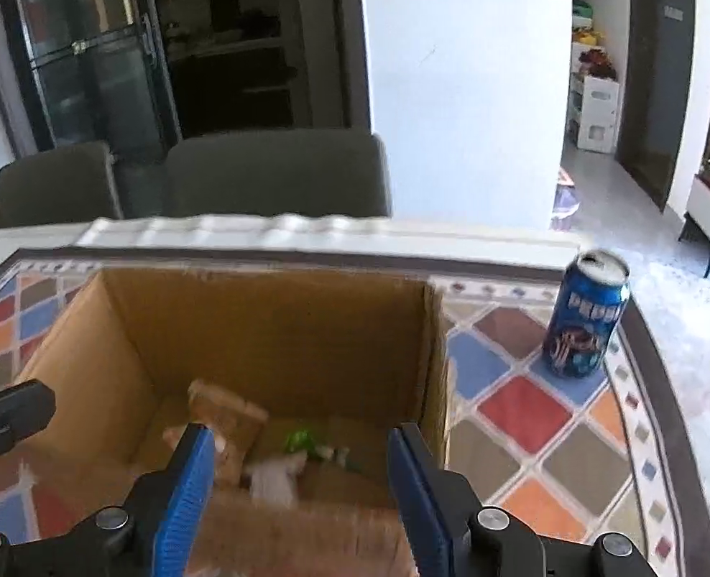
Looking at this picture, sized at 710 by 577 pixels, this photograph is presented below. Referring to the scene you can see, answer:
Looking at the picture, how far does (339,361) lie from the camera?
29.8 centimetres

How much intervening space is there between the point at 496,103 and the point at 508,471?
1139 millimetres

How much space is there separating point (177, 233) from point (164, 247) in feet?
0.124

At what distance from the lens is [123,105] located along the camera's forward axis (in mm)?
1441

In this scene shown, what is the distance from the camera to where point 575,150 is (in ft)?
9.824

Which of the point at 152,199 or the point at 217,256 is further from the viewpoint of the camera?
the point at 152,199

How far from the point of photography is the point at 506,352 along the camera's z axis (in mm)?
410

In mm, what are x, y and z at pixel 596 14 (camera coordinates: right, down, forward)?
(2058, -2251, 2738)

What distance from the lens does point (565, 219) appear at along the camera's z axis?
1.713 m

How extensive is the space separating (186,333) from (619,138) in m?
3.486

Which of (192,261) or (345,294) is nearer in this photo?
(345,294)

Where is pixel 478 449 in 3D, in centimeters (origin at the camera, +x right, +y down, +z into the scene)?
(10.0, 12.4, 32.5)

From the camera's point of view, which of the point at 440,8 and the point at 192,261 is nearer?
the point at 192,261

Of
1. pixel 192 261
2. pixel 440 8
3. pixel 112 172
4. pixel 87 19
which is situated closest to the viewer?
pixel 192 261

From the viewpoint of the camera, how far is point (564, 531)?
0.855ft

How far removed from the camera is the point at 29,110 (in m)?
1.420

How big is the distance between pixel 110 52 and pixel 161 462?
5.320 ft

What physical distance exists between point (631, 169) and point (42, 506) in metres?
3.539

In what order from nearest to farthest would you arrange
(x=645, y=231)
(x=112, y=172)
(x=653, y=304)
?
(x=112, y=172)
(x=653, y=304)
(x=645, y=231)

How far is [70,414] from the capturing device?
0.237 meters

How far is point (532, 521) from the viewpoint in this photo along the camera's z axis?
0.889 ft

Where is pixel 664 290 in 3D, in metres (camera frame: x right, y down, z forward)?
(1.395, -0.014, 1.635)

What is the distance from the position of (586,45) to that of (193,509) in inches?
151.19
